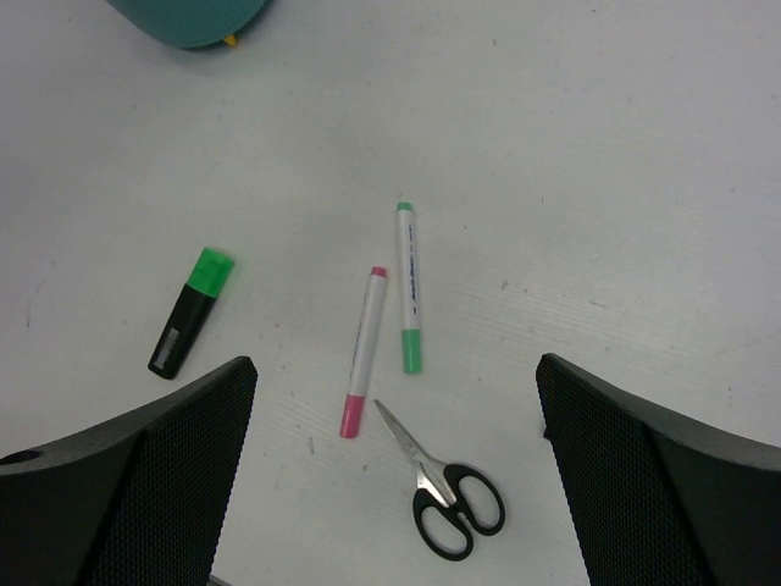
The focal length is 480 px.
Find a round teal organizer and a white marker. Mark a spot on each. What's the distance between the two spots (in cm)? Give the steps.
Round teal organizer: pixel (179, 23), depth ≈ 36.6 cm
White marker: pixel (378, 280), depth ≈ 34.9 cm
Gap across the image ≈ 25.2 cm
Depth gap = 36.6 - 34.9 = 1.7 cm
Distance = √(gap across the image² + depth gap²) = √(25.2² + 1.7²) = 25.3 cm
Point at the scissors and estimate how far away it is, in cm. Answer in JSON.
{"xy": [437, 491], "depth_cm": 32.2}
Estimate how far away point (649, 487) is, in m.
0.084
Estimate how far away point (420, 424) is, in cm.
33.3
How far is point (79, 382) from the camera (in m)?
0.392
